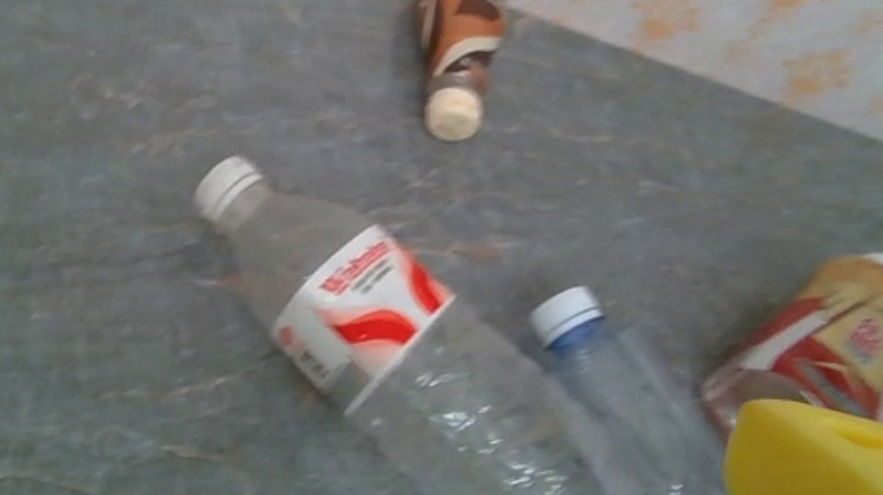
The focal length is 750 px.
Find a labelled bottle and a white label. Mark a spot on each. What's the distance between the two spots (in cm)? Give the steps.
Labelled bottle: pixel (465, 415), depth ≈ 29.1 cm
White label: pixel (367, 301), depth ≈ 30.4 cm
Gap across the image ≈ 5.6 cm
Depth gap = 30.4 − 29.1 = 1.3 cm
Distance = √(gap across the image² + depth gap²) = √(5.6² + 1.3²) = 5.7 cm
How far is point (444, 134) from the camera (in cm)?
46.4
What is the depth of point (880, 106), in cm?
63.4
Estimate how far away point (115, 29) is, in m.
0.44
